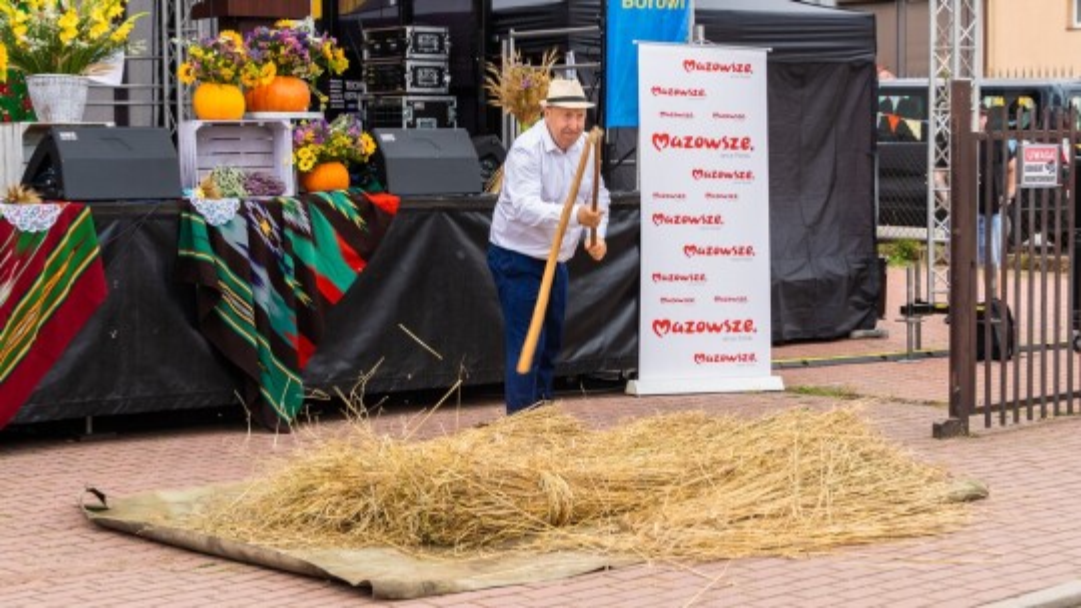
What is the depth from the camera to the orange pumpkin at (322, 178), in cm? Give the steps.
Edges: (300, 179), (349, 174)
Real size across the line of sight ≈ 29.1 cm
Size in pixels = sqrt((349 - 300)^2 + (179 - 174)^2) = 49 px
Focal length ≈ 2080 px
Distance from the camera = focal length * real size / size in pixels = 2080 * 29.1 / 49 = 1235.3 cm
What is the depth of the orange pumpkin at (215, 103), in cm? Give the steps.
Edges: (191, 101), (245, 101)
Real size across the line of sight ≈ 31.2 cm
Size in pixels = 245 - 191 = 54 px
Distance from the camera = focal length * real size / size in pixels = 2080 * 31.2 / 54 = 1201.8 cm
